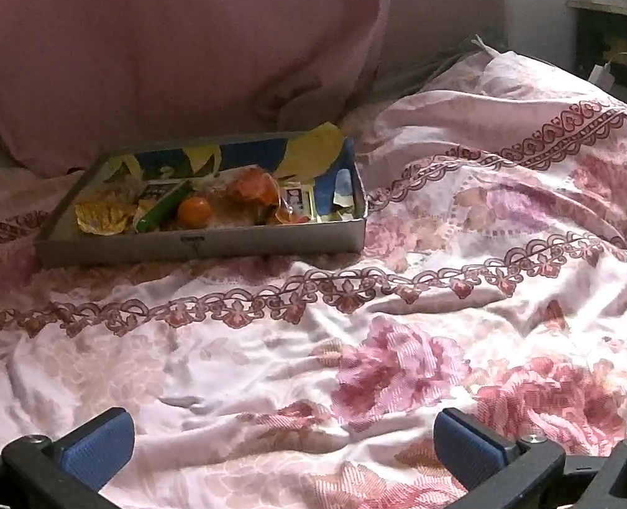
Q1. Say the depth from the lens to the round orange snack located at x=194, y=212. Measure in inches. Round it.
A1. 17 inches.

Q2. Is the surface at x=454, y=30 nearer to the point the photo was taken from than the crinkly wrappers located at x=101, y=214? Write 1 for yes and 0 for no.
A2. 0

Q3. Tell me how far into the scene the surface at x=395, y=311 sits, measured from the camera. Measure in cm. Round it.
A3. 37 centimeters.

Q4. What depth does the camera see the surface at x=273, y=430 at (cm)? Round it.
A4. 27 centimeters.

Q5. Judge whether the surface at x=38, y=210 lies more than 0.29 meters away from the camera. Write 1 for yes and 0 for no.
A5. 1

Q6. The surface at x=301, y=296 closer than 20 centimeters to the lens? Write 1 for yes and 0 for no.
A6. 0

